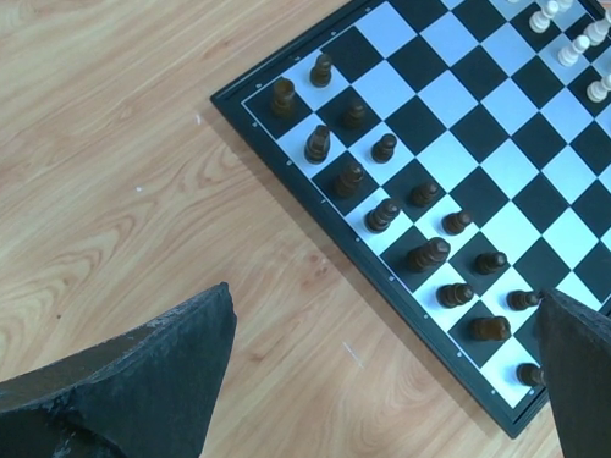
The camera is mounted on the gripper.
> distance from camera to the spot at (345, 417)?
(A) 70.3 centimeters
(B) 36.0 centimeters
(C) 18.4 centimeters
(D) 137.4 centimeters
(B) 36.0 centimeters
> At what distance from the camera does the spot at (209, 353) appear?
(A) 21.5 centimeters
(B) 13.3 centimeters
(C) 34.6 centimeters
(B) 13.3 centimeters
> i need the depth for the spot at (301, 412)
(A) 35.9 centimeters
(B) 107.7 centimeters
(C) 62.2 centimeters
(A) 35.9 centimeters
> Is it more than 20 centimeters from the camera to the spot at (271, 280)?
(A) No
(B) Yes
(B) Yes
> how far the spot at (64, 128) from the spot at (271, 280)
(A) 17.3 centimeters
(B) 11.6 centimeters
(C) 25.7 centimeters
(A) 17.3 centimeters
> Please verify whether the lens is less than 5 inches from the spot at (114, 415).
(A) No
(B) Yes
(B) Yes
